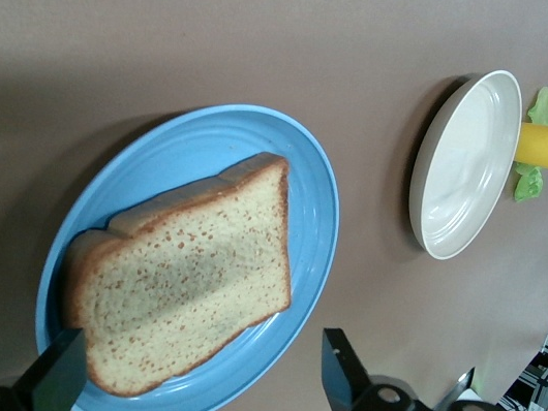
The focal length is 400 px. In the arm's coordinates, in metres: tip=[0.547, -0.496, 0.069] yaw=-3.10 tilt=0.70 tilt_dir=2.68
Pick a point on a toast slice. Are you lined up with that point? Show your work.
Toast slice: at (187, 269)
Going straight down, the gripper lands at: (149, 277)
Offset right in the image ≈ 0.023 m
Offset up in the image ≈ -0.005 m
Image right, in the arm's axes = (cos(yaw), sin(yaw)) = (cos(-3.10), sin(-3.10)) = (-0.999, -0.042)
Image up, in the arm's axes = (-sin(yaw), cos(yaw)) = (0.042, -0.999)
Move = offset right × image right + offset up × image up = 0.023 × (-0.999, -0.042) + (-0.005) × (0.042, -0.999) = (-0.023, 0.004) m
Goal = tip + move = (0.547, -0.496) + (-0.023, 0.004) = (0.524, -0.492) m
Distance to move = √((-0.023)² + 0.004²) = 0.023 m
Lined up (within 0.02 m)? 0.023 ≥ 0.02, so no
